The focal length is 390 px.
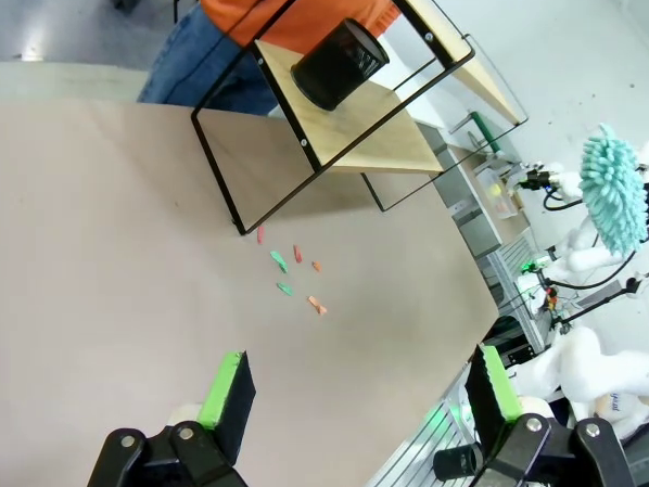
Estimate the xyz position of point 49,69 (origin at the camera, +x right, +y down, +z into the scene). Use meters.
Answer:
(-1.114, -0.721, 1.205)

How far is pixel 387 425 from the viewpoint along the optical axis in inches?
21.70

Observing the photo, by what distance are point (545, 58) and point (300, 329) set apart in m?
3.317

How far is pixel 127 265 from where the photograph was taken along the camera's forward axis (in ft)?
1.283

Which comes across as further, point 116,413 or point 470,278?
point 470,278

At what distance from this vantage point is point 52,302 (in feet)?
1.013

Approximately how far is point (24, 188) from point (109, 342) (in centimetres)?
19.3

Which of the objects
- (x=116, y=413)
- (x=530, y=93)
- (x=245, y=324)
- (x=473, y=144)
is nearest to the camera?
(x=116, y=413)

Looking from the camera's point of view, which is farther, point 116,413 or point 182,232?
point 182,232

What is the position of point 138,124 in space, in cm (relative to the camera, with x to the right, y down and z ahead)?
(-26.0, -16.9, 49.0)

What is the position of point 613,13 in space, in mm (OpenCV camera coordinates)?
(2452, -2024, 2265)

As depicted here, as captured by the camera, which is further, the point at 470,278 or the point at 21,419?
the point at 470,278

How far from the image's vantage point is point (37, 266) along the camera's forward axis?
0.312 meters

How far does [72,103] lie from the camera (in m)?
0.419

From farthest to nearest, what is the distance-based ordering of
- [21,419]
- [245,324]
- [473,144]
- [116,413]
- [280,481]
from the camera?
[473,144] → [245,324] → [280,481] → [116,413] → [21,419]

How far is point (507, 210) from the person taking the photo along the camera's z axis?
2.140 metres

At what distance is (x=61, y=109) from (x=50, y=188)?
0.418 ft

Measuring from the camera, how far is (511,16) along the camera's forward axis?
263.7 cm

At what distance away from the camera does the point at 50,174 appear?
363 millimetres

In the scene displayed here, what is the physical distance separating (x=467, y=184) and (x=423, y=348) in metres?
1.407

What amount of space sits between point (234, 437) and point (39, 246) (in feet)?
1.117

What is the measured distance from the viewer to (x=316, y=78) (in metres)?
0.459

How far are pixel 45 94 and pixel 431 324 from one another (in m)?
1.535
